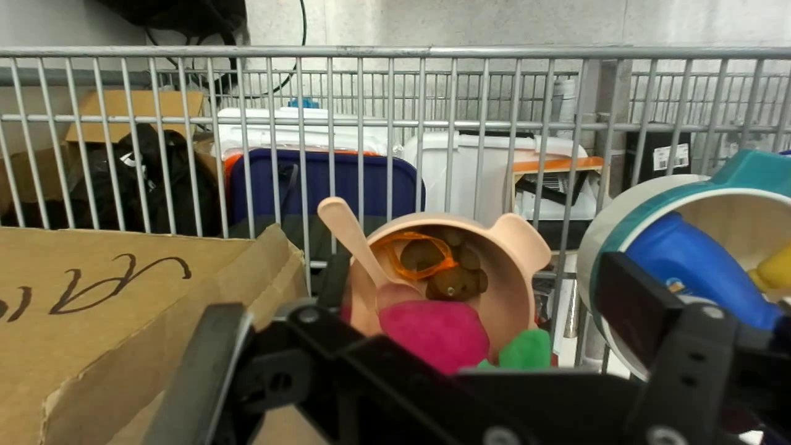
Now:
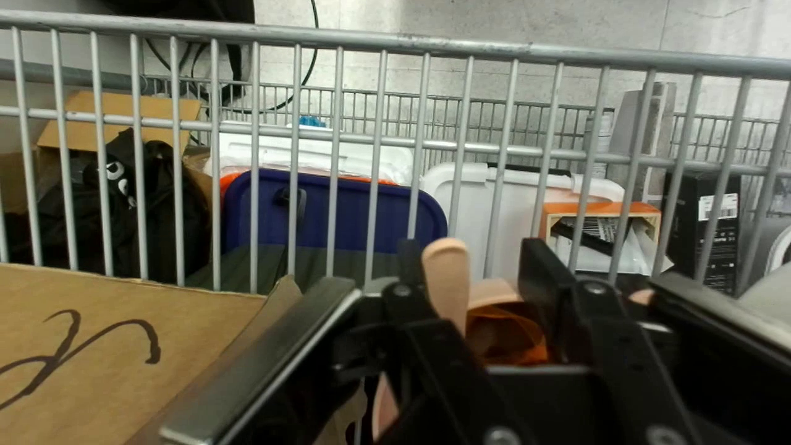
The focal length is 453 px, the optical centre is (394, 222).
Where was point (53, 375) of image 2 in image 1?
[127, 286]
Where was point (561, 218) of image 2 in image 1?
[523, 175]
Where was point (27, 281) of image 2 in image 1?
[93, 239]
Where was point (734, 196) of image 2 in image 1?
[685, 147]
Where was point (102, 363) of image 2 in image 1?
[155, 280]
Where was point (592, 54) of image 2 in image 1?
[473, 51]
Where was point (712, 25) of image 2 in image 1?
out of view
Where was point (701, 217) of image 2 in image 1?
[656, 167]
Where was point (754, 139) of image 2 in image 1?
[710, 92]
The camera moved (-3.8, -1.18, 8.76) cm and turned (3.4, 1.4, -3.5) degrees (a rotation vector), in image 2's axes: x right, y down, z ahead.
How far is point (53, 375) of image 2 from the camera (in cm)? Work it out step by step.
Match in image 1: (127, 286)
Lens distortion: small
Without the rotation = (127, 286) rotated by (-3.4, -1.4, 3.5) degrees = (105, 298)
Parallax in y = 298 - 375 = -77 px
Pixels from centre = 298 - 222 = 76 px
Depth = (focal length × move down - pixels from centre × move ahead) / parallax = (453 × (-1.18) - 76 × 8.76) / (-77) = (-534.54 - 665.76) / (-77) = -1200.3 / (-77) = 15.6 cm
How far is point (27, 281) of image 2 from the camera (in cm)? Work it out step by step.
Match in image 1: (93, 239)
Lens distortion: small
Without the rotation = (93, 239) rotated by (-3.4, -1.4, 3.5) degrees = (75, 247)
Parallax in x = 75 - 27 = 48 px
Pixels from centre = 75 - 394 = -319 px
Depth = (focal length × move right - pixels from centre × move ahead) / parallax = (453 × (-3.8) - (-319) × 8.76) / 48 = (-1721.4 - (-2794.44)) / 48 = 1073.04 / 48 = 22.4 cm
